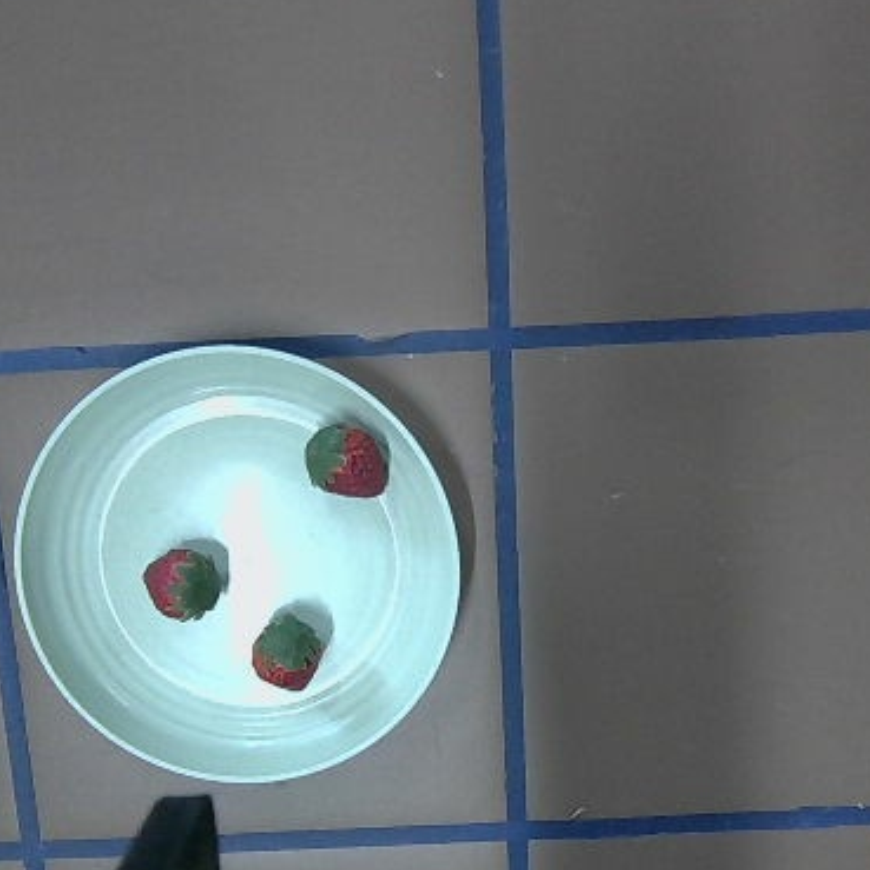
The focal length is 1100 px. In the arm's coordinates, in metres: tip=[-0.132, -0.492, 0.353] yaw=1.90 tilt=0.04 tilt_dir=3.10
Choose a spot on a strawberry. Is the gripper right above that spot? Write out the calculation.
Strawberry: at (343, 456)
Where the gripper would land: (501, 504)
Offset right in the picture: about -0.068 m
Offset up in the picture: about 0.026 m
Picture right, in the arm's axes = (cos(yaw), sin(yaw)) = (cos(1.90), sin(1.90)) = (-0.323, 0.946)
Picture up, in the arm's axes = (-sin(yaw), cos(yaw)) = (-0.946, -0.323)
Move = offset right * picture right + offset up * picture up = -0.068 * (-0.323, 0.946) + 0.026 * (-0.946, -0.323) = (-0.003, -0.073) m
Goal = tip + move = (-0.132, -0.492) + (-0.003, -0.073) = (-0.135, -0.565) m
Length of the move = sqrt((-0.003)^2 + (-0.073)^2) = 0.073 m
Lined up (within 0.02 m)? 0.073 >= 0.02, so no
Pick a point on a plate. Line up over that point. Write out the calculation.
Plate: at (180, 456)
Where the gripper would land: (501, 504)
Offset right in the picture: about -0.145 m
Offset up in the picture: about 0.025 m
Picture right, in the arm's axes = (cos(yaw), sin(yaw)) = (cos(1.90), sin(1.90)) = (-0.323, 0.946)
Picture up, in the arm's axes = (-sin(yaw), cos(yaw)) = (-0.946, -0.323)
Move = offset right * picture right + offset up * picture up = -0.145 * (-0.323, 0.946) + 0.025 * (-0.946, -0.323) = (0.023, -0.145) m
Goal = tip + move = (-0.132, -0.492) + (0.023, -0.145) = (-0.109, -0.637) m
Length of the move = sqrt(0.023^2 + (-0.145)^2) = 0.147 m
Lined up before the move (within 0.02 m)? 0.147 >= 0.02, so no
